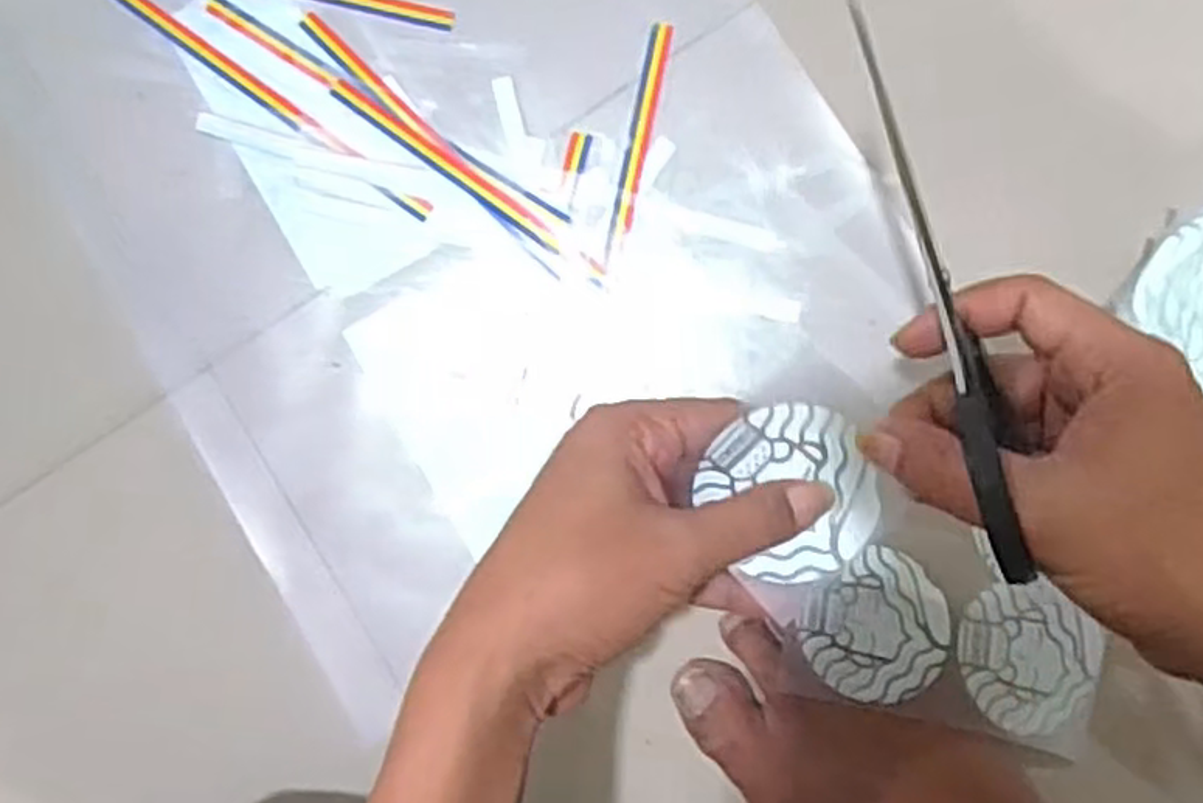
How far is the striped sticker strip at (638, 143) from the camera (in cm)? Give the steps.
Opposite edges: (664, 22), (615, 258)
Actual span ≈ 11.9 cm
Span in pixels = √((664 - 615)² + (258 - 22)²) = 241 px
Focal length ≈ 1030 px
Distance = focal length · actual span / span in pixels = 1030 · 11.9 / 241 = 50.9 cm
